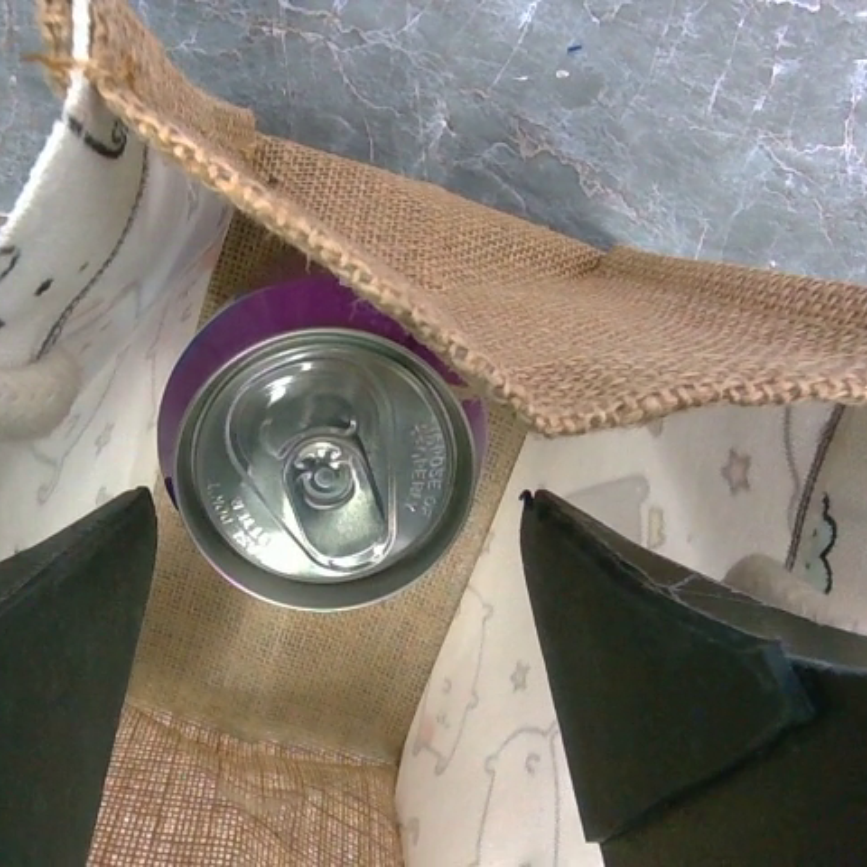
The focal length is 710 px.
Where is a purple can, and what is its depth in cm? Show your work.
Location: (322, 441)
Endpoints: (189, 347), (439, 557)
Apparent size = √((439 − 189)² + (557 − 347)²) = 326 px
Real size ≈ 6.0 cm
Distance from the camera = focal length × real size ÷ apparent size = 710 × 6.0 ÷ 326 = 13.1 cm
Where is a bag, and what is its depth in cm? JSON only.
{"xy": [286, 736], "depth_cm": 28.1}
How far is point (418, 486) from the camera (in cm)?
12.8
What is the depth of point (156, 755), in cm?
23.6
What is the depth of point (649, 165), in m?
0.220
